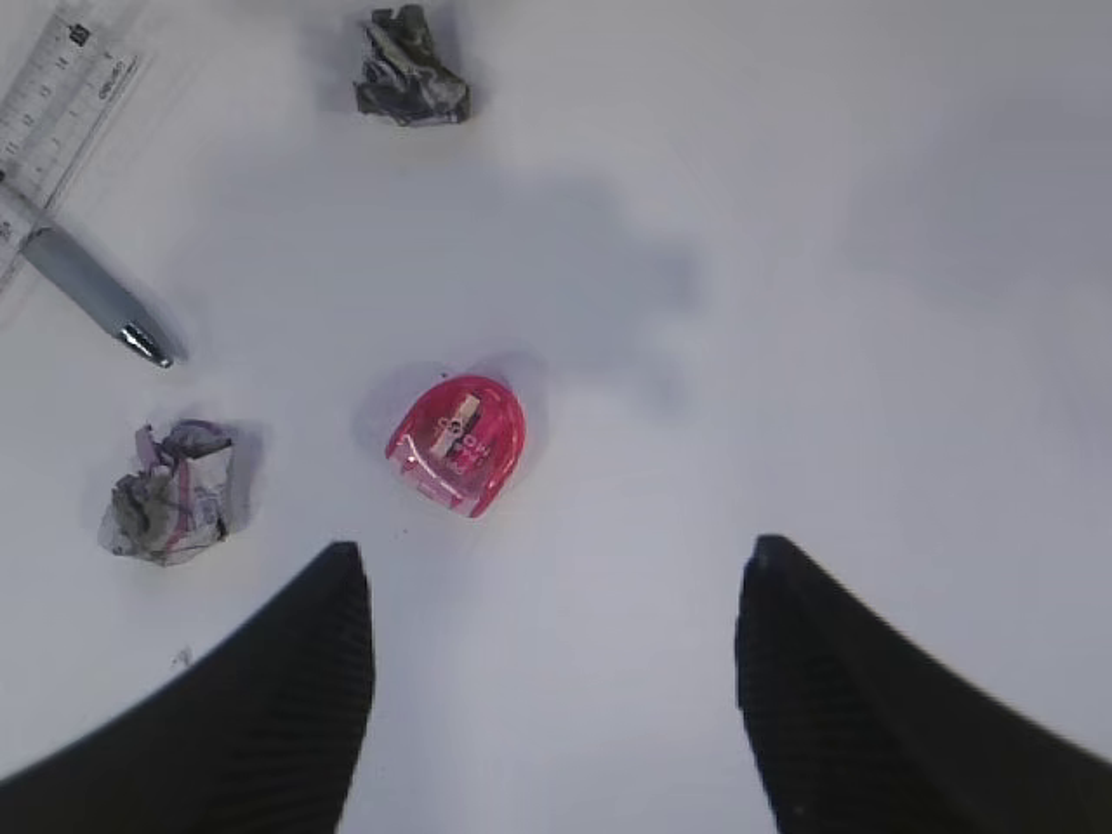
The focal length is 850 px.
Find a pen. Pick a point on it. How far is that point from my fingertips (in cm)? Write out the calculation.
Where the fingertips would meet: pixel (550, 563), depth ≈ 12.1 cm
Pen: pixel (47, 247), depth ≈ 26.3 cm
Forward = object depth − fingertip depth = 26.3 − 12.1 = 14.2 cm
Right of the fingertips ≈ -15.5 cm
Down from the fingertips ≈ -6.7 cm
Distance = √(forward² + right² + down²) = √(14.2² + (-15.5)² + (-6.7)²) = 22.1 cm
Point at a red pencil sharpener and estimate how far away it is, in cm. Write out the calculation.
Position in the image: (457, 443)
Edges: (425, 495), (498, 385)
Apparent size = √((498 − 425)² + (495 − 385)²) = 132 px
Real size ≈ 4.0 cm
Distance from the camera = focal length × real size ÷ apparent size = 850 × 4.0 ÷ 132 = 25.8 cm
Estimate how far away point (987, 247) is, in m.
0.269
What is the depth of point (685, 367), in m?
0.271
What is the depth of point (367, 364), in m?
0.272
